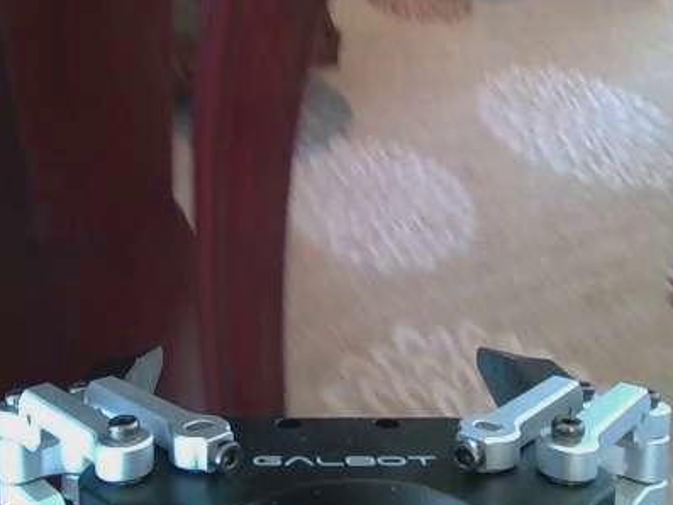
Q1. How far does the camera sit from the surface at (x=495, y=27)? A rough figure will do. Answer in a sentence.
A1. Measured from the camera, the surface at (x=495, y=27) is 5 ft away.

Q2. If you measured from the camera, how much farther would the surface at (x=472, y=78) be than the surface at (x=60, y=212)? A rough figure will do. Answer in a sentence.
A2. The front-to-back separation from the surface at (x=60, y=212) back to the surface at (x=472, y=78) is 2 ft.

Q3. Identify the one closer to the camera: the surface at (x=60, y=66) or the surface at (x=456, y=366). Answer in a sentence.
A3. Of the surface at (x=60, y=66) and the surface at (x=456, y=366), the camera is closer to the surface at (x=60, y=66).

